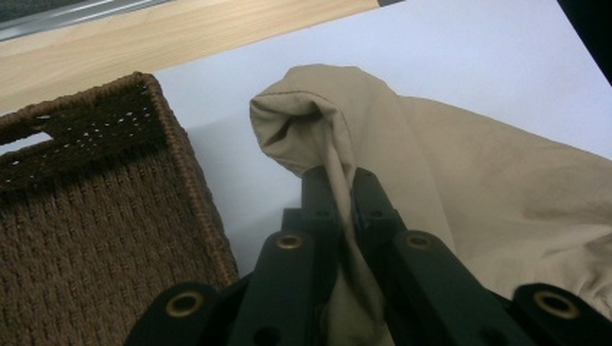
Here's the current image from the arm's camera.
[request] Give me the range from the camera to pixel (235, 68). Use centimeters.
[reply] Approximately 37.7 centimeters
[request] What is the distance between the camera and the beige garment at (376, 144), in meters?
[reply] Approximately 0.131 meters
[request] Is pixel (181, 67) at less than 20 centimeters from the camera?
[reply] No
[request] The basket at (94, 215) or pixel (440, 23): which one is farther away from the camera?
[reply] Pixel (440, 23)
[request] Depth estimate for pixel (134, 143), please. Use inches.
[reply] Approximately 12.8 inches
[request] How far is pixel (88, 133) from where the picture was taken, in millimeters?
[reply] Approximately 271 millimeters
